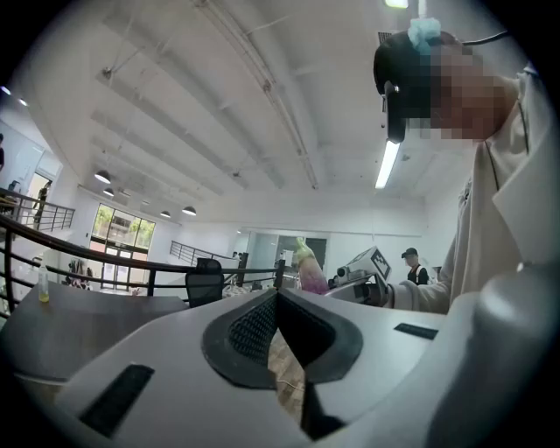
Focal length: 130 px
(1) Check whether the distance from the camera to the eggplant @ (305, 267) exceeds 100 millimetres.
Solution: yes
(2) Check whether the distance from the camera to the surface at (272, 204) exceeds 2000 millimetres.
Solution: yes
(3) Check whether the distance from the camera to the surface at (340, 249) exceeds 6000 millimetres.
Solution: no
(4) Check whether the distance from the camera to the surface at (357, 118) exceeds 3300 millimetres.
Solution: no
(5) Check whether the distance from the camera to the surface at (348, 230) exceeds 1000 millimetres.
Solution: yes
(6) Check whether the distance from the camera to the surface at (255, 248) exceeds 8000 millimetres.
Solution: no
